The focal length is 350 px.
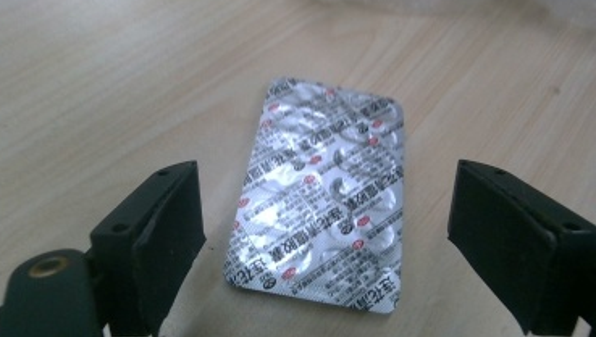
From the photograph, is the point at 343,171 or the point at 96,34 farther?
the point at 96,34

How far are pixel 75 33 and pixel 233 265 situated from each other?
130 mm

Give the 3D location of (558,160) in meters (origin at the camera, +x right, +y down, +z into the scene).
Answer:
(0.115, -0.004, 0.156)

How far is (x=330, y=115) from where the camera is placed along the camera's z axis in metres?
0.140

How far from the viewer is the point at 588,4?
0.583ft

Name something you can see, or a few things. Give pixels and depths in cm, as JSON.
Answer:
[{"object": "silver blister pack", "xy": [322, 195], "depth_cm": 12.5}]

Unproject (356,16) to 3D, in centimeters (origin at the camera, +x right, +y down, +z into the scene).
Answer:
(3.0, -7.9, 18.1)

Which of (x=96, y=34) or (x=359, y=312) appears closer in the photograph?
(x=359, y=312)

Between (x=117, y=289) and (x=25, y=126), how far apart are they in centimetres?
10.7

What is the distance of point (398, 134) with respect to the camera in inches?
5.54

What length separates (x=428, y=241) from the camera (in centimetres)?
13.3

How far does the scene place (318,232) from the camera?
120 mm

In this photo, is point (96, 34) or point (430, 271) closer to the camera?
point (430, 271)

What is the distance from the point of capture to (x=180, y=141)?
0.139 meters

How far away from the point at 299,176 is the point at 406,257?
0.049 meters

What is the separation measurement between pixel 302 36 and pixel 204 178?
0.285 feet

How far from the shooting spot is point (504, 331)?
0.122m

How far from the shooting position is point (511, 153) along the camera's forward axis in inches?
6.08
